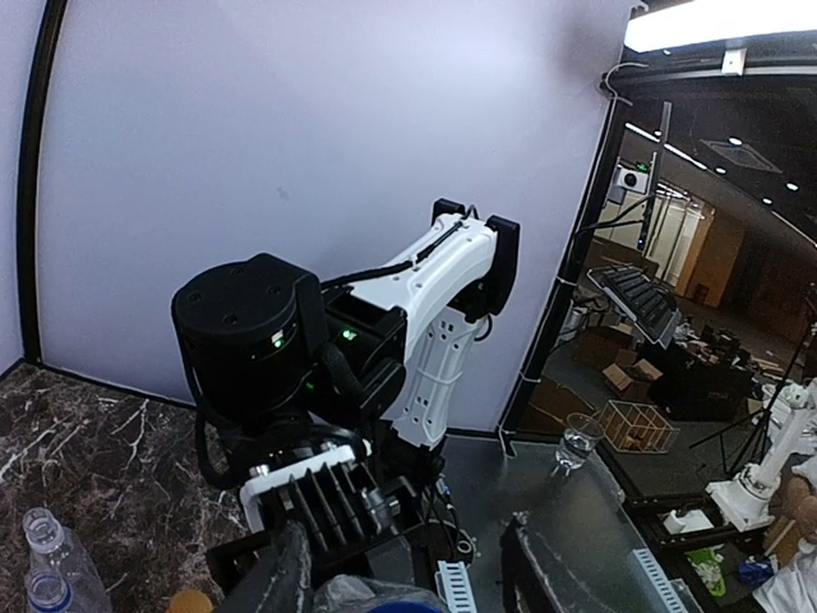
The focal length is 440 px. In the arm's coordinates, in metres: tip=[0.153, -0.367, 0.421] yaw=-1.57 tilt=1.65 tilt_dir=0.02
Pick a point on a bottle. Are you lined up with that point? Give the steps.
Bottle: pixel (58, 552)
Where the gripper would land if lowered vertically: below the picture
Error right in the picture ≈ -0.214 m
Error up in the picture ≈ 0.082 m
Picture right, in the arm's axes = (cos(yaw), sin(yaw)) = (cos(-1.57), sin(-1.57)) = (0.001, -1.000)
Picture up, in the arm's axes = (-sin(yaw), cos(yaw)) = (1.000, 0.001)
Move = error right × picture right + error up × picture up = -0.214 × (0.001, -1.000) + 0.082 × (1.000, 0.001) = (0.082, 0.214) m
Goal = tip + move = (0.153, -0.367) + (0.082, 0.214) = (0.235, -0.153) m
Length of the move = √(0.082² + 0.214²) = 0.229 m
Lined up (within 0.02 m)? 0.229 ≥ 0.02, so no
